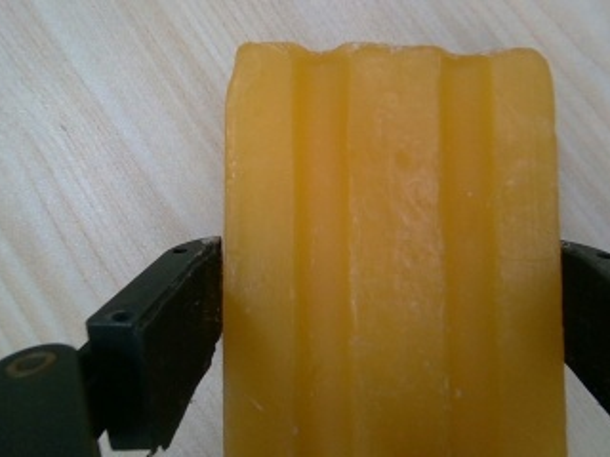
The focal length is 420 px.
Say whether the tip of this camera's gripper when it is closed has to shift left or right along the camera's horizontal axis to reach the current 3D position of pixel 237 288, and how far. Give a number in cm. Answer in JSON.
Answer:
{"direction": "left", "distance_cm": 3.1}

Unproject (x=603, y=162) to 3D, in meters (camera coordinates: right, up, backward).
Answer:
(0.086, 0.019, -0.111)

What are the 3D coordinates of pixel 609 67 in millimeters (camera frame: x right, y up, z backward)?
(89, 47, -112)

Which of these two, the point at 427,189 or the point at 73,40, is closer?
the point at 427,189

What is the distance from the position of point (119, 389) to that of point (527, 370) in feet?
0.227

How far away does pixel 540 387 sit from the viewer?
0.072 m

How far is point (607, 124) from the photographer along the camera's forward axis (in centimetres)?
11.2

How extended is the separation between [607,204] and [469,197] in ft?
0.222

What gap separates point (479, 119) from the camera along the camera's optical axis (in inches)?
2.92

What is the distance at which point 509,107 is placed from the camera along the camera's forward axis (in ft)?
0.242

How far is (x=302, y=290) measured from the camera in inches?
2.99

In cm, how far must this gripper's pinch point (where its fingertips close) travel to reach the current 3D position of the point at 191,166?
5.5

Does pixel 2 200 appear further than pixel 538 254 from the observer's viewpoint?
Yes

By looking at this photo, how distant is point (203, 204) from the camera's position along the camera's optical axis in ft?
0.379

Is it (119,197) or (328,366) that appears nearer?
(328,366)

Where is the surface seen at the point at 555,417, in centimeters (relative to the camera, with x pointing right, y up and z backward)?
(4.6, -3.5, -7.2)

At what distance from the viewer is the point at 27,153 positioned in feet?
0.388

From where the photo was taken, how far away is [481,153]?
0.242ft

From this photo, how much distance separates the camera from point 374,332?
7.4 cm

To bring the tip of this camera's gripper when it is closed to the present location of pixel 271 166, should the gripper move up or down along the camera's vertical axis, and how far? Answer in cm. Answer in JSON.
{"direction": "up", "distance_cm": 1.8}

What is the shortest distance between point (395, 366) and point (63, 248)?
94mm

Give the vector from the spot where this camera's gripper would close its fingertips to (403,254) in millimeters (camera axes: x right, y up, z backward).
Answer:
(-1, 2, 37)

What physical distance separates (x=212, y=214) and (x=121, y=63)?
0.049 meters

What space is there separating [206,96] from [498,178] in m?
0.081

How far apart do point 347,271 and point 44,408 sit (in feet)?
0.155
